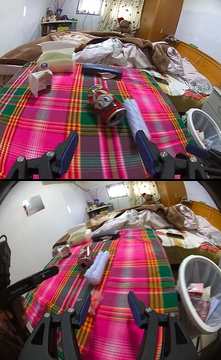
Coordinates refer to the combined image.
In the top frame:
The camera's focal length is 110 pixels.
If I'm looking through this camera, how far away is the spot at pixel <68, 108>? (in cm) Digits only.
23.4

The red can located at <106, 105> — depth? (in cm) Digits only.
20.4

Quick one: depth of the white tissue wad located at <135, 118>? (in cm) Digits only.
21.0

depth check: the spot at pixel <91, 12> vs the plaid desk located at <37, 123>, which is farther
spot at pixel <91, 12>

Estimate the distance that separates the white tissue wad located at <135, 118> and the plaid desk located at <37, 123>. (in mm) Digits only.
203

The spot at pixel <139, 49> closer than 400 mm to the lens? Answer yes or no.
No

